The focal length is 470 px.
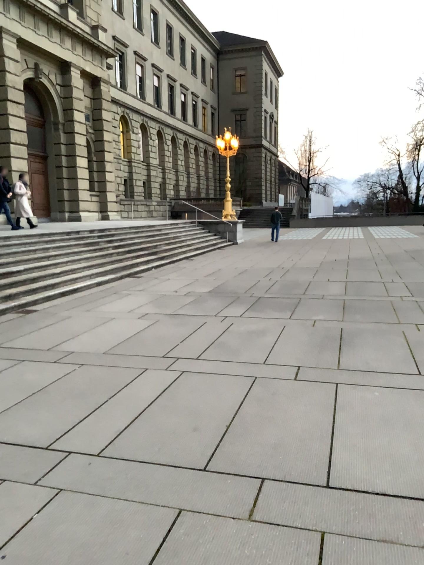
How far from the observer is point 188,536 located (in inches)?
91.4

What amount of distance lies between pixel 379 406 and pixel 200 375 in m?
1.68

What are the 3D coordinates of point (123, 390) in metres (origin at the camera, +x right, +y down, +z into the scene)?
(-0.79, 1.03, 4.25)

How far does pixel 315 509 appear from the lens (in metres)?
2.49

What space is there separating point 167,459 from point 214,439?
398 mm

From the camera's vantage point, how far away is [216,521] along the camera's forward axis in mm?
2428

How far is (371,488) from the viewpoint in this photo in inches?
105

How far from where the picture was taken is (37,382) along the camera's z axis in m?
4.52

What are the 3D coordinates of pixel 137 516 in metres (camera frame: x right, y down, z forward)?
(-0.39, 1.26, 2.47)

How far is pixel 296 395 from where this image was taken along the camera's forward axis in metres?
4.05

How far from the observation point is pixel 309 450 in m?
3.11

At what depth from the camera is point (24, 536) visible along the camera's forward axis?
2361mm

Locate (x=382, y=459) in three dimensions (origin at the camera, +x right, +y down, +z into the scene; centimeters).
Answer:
(108, 115, 298)

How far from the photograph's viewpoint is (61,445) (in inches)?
128

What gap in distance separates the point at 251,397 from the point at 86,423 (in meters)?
1.38
